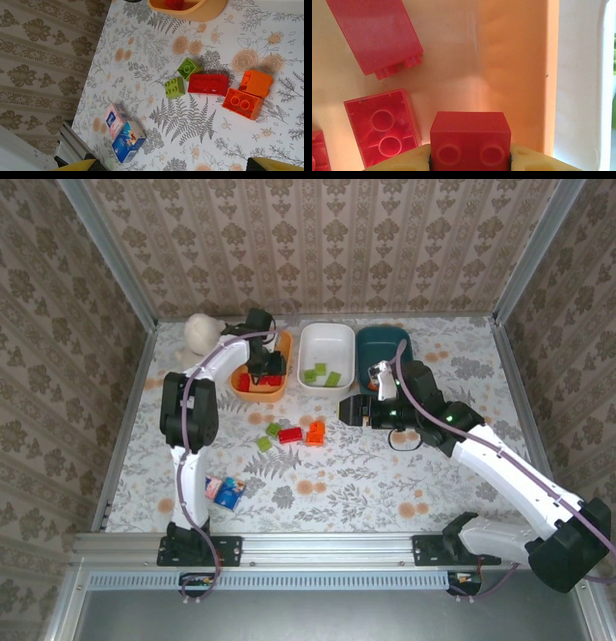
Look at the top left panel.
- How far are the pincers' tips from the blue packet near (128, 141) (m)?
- That's about 0.356 meters.
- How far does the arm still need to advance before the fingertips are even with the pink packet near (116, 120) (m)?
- Around 0.328 meters forward.
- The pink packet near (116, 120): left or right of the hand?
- Left!
